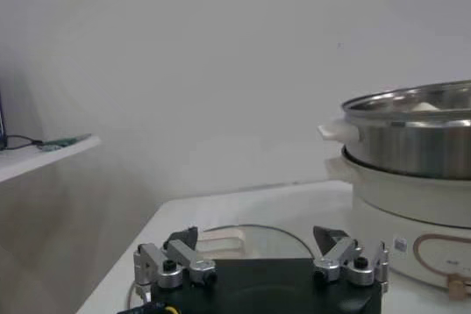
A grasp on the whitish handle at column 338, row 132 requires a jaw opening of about 5 cm.
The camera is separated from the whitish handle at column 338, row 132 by 39 cm.
